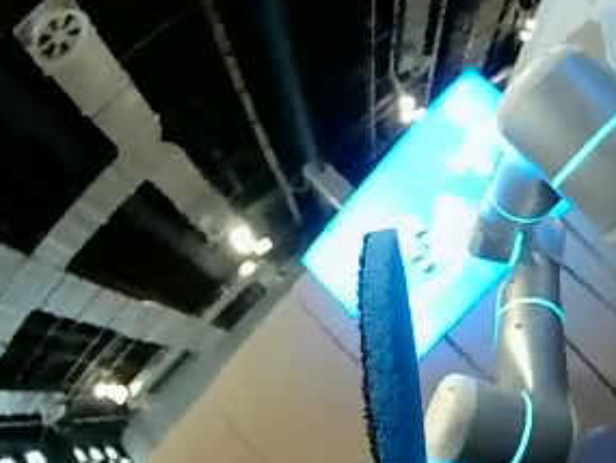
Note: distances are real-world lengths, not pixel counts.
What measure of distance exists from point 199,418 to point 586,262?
89.41 inches

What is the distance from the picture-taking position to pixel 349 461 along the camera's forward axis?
6.901ft

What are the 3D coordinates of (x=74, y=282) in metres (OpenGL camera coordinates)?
(-2.916, -0.478, -5.114)

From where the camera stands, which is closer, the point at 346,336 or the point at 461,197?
the point at 461,197

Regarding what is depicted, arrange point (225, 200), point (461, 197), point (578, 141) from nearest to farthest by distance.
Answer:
point (578, 141) < point (461, 197) < point (225, 200)

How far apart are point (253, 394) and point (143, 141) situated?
3.401m

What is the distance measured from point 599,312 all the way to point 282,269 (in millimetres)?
6037

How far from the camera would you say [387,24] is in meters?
5.759

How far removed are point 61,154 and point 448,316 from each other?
4121 millimetres

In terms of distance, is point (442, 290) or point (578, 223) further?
point (578, 223)

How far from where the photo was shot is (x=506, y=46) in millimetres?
7142

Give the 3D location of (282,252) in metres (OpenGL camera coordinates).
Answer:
(-0.430, -0.330, -7.583)

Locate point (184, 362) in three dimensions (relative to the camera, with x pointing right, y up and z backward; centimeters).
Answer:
(-216.6, -210.0, -739.1)

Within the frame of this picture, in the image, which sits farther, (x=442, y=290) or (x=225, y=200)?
(x=225, y=200)

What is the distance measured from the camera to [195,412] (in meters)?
2.436

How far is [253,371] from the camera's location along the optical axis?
2363 millimetres

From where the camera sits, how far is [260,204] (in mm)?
6820

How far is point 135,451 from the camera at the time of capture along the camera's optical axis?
23.344ft

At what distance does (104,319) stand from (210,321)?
1973 mm

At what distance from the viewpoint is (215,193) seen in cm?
602.5

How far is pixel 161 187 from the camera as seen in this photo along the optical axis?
17.392 feet

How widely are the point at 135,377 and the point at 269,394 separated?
587.2 centimetres

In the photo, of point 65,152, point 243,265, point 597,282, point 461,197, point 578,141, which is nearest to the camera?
point 578,141
